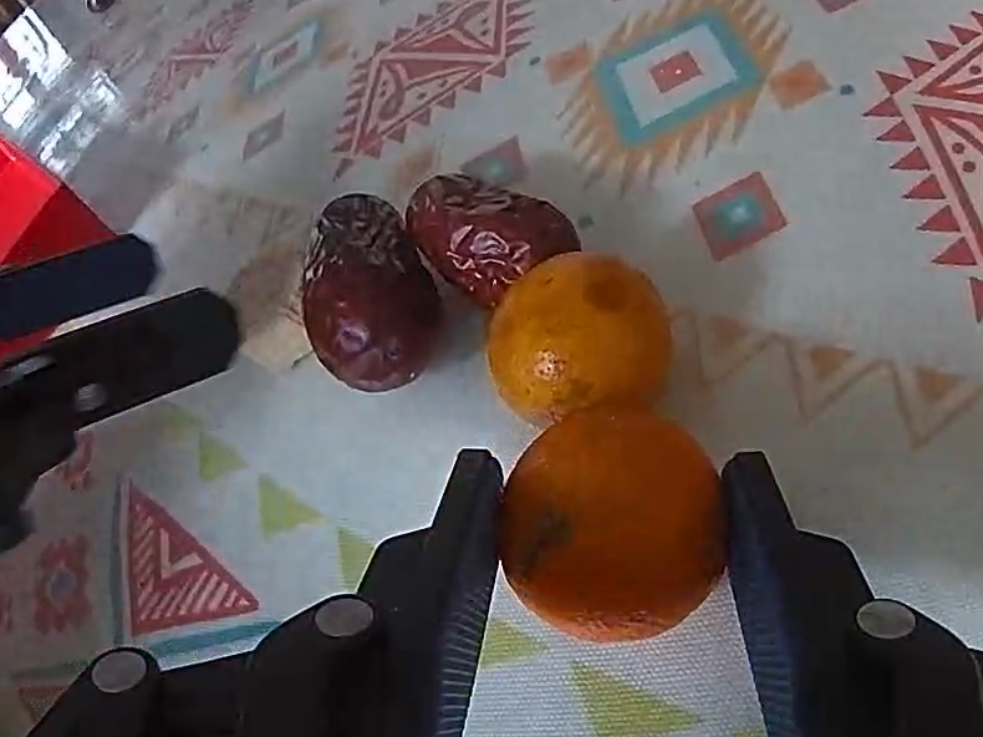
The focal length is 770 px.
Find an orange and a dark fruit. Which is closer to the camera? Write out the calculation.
Orange: at (612, 518), depth ≈ 10.1 cm
Dark fruit: at (370, 294), depth ≈ 14.7 cm
Depths: 10.1 < 14.7
Answer: orange
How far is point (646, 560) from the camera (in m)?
0.099
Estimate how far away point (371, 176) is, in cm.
22.1
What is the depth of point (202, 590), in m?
0.151
